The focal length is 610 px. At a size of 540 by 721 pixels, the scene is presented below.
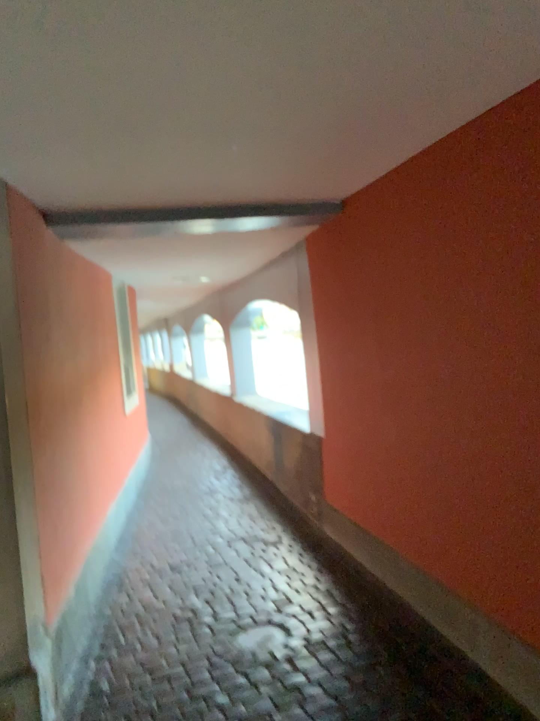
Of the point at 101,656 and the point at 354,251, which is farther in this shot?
the point at 354,251

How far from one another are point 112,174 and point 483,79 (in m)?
1.34

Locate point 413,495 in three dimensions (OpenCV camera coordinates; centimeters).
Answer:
(69, 68, 287)

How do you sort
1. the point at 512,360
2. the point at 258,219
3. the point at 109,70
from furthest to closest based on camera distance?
the point at 258,219 > the point at 512,360 > the point at 109,70

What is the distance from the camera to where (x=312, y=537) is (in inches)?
160

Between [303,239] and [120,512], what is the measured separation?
234 cm

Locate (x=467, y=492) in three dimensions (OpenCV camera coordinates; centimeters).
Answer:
(79, 56, 241)

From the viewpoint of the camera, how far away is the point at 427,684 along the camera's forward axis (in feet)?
7.66

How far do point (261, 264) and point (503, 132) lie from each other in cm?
271

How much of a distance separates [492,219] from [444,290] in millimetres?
408

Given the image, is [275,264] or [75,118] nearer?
[75,118]

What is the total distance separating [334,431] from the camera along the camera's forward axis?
3805mm

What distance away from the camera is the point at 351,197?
10.3 feet

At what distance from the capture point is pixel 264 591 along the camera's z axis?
3.25m

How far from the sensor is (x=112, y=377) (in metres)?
4.89

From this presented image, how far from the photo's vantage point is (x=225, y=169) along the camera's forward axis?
2404 mm

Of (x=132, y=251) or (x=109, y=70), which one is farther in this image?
(x=132, y=251)

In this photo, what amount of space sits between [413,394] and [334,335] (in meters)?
0.98

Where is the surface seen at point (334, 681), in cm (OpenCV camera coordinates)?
(26, 130, 240)

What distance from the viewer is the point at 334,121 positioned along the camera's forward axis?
77.8 inches

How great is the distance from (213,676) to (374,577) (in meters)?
1.08

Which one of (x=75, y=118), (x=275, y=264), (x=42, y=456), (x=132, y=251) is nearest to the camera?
(x=75, y=118)

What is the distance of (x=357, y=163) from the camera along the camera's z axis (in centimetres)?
253
